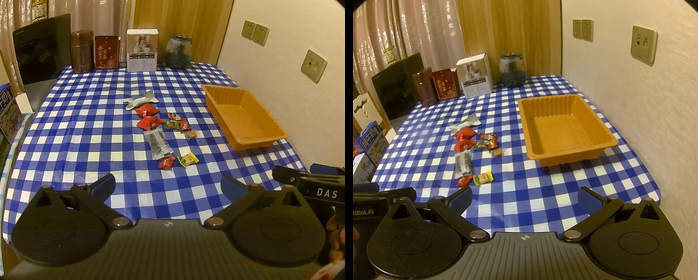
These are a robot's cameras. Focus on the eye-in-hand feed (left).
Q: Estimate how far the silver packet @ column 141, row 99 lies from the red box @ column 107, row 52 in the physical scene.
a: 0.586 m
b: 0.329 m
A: b: 0.329 m
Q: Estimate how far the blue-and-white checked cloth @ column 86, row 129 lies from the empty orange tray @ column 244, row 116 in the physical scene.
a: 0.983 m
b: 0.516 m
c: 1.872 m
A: b: 0.516 m
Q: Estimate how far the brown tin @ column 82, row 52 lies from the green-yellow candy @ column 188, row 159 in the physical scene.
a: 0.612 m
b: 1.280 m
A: a: 0.612 m
